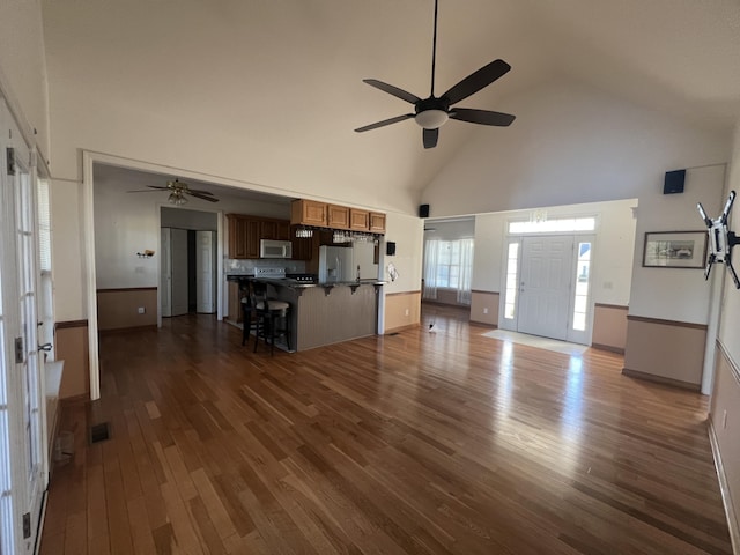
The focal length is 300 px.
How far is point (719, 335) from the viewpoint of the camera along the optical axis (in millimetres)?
3176

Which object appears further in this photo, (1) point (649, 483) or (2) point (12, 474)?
(1) point (649, 483)

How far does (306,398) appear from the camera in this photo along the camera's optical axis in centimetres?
315

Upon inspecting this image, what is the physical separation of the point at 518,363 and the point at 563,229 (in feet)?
9.74

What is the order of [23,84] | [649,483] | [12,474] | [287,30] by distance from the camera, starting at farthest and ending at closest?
[287,30] → [649,483] → [23,84] → [12,474]

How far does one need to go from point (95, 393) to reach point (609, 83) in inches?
262

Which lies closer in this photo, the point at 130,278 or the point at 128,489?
the point at 128,489

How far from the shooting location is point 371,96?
378cm

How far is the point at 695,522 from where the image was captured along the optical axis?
1785mm

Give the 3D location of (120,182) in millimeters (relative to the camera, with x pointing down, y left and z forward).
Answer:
(-1704, 4451, 5438)

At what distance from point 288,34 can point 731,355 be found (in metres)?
4.62

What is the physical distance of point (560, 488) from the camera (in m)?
2.01

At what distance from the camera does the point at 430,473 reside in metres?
2.11

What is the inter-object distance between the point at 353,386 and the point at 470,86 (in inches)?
121

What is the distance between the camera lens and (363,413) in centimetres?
288

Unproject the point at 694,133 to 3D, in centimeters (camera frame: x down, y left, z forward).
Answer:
(-166, -373, 350)

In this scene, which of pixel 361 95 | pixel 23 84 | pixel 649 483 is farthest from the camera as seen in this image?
pixel 361 95

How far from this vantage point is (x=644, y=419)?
9.71 feet

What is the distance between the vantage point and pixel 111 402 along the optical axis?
2.95 meters

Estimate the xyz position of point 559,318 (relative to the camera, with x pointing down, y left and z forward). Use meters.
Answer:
(0.79, -3.65, 5.88)

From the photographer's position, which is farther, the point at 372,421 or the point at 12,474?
the point at 372,421

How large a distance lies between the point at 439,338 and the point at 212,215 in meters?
5.92

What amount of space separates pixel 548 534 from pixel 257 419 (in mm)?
2257
